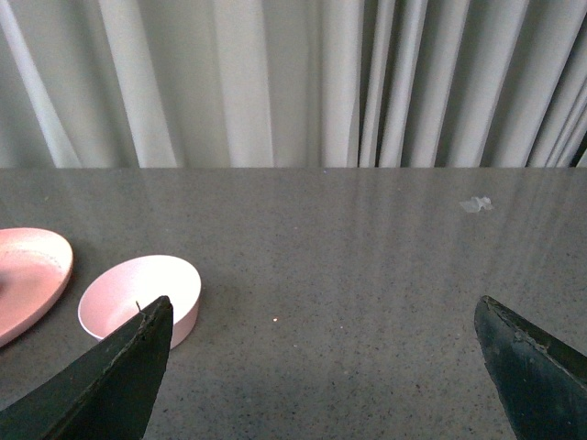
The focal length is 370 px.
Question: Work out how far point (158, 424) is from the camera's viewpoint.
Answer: 30.4cm.

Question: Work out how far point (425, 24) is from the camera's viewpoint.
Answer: 59.0cm.

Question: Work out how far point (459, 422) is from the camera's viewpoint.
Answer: 30.6cm.

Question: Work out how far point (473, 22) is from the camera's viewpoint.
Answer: 58.8cm.

